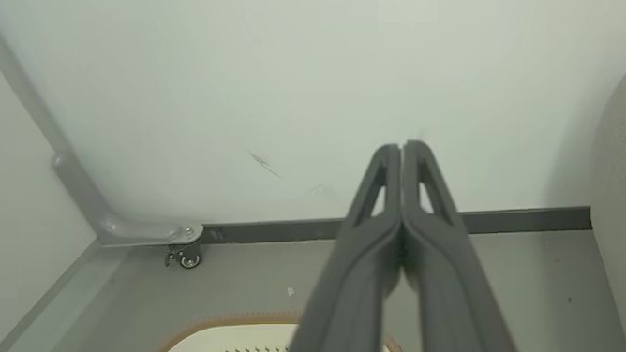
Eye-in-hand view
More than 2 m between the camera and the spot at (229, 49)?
no
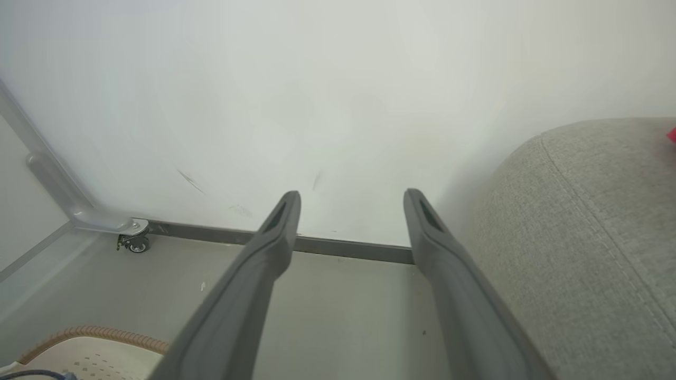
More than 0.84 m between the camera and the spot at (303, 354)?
no
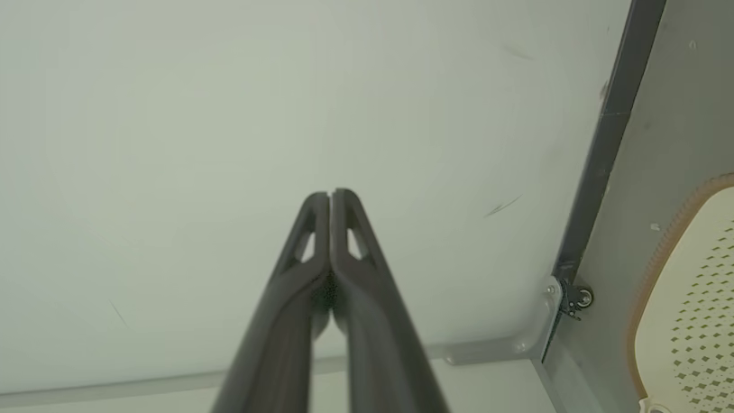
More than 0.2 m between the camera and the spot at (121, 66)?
yes
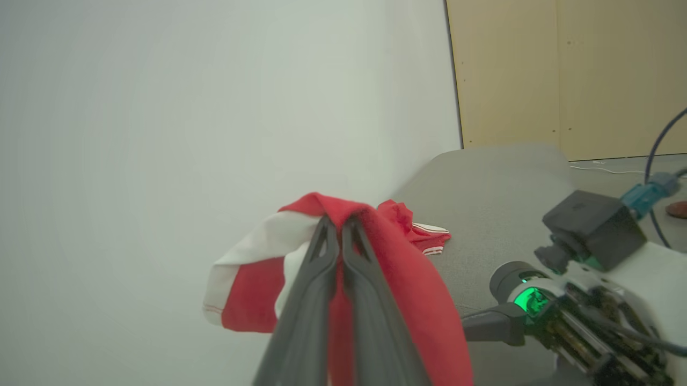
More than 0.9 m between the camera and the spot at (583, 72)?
yes
